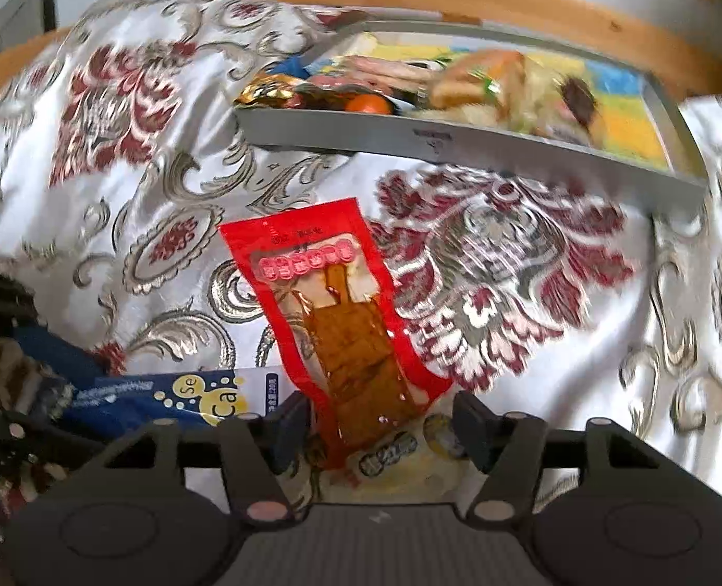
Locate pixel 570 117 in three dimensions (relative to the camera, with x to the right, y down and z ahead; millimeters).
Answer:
(135, -117, 208)

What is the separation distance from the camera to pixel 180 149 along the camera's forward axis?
273mm

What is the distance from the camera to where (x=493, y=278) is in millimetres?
188

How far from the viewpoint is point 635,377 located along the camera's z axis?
0.475 feet

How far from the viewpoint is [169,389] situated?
0.543 feet

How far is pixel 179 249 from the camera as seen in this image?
0.221 meters

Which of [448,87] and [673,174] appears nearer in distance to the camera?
[673,174]

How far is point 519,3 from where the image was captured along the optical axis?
316mm

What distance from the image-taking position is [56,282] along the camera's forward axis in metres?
0.215

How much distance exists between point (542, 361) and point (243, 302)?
154mm

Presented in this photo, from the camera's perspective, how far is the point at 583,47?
1.025 feet

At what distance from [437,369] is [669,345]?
0.406 feet

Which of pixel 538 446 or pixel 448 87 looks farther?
pixel 448 87

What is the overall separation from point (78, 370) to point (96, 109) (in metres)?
0.252

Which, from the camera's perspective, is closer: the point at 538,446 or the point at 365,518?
the point at 365,518

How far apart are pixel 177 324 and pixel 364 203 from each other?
12.9cm

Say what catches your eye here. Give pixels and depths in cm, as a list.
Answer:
- dark blue stick sachet [168, 400]: 16.2 cm
- grey snack tray [429, 139]: 22.8 cm
- pale yellow packet [404, 456]: 15.3 cm

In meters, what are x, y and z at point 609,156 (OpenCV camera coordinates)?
(0.142, -0.081, 0.179)
